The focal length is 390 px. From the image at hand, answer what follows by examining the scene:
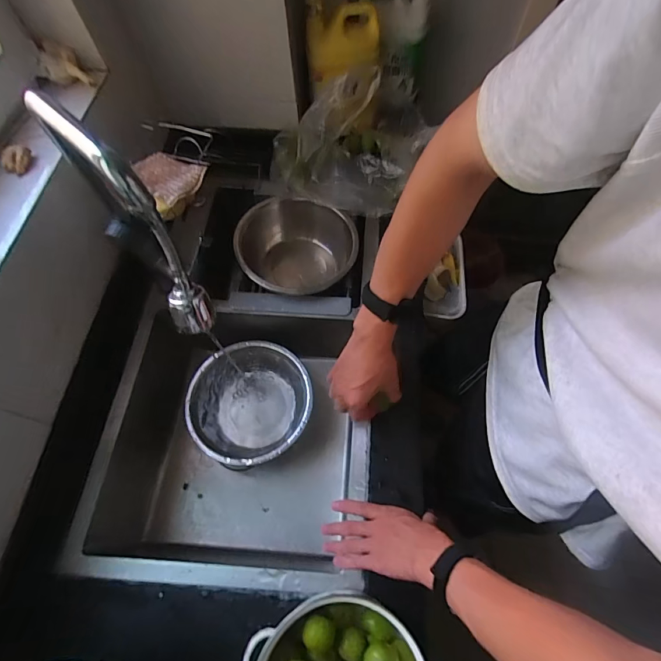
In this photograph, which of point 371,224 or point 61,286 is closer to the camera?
point 61,286

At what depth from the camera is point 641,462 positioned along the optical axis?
276 mm

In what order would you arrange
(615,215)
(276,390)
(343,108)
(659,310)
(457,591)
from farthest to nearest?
(276,390) → (343,108) → (457,591) → (615,215) → (659,310)

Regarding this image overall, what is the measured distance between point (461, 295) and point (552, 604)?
59.1 cm

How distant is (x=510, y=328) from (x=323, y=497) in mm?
486

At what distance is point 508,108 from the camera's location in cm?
27.5

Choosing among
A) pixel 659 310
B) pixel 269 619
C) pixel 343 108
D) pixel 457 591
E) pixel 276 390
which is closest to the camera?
pixel 659 310

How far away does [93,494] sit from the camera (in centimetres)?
64.5

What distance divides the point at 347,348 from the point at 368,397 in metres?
0.073

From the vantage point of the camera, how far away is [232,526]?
0.735 meters

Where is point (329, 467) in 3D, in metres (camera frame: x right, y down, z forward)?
(-0.001, 0.279, 0.799)

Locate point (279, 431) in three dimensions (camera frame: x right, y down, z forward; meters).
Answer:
(-0.099, 0.200, 0.786)

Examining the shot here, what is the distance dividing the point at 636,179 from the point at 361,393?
37.4cm

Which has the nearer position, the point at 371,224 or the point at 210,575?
the point at 210,575

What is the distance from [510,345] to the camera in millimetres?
504

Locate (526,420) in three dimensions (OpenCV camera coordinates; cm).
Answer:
(23.2, 10.6, 44.7)

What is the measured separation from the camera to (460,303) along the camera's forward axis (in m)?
0.809

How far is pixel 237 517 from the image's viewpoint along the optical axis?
0.744m

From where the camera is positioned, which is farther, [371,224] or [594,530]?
[371,224]

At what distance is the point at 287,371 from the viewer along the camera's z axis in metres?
0.795

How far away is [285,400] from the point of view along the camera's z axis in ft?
2.624

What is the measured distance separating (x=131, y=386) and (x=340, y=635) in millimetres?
532

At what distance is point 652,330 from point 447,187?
20.4 centimetres
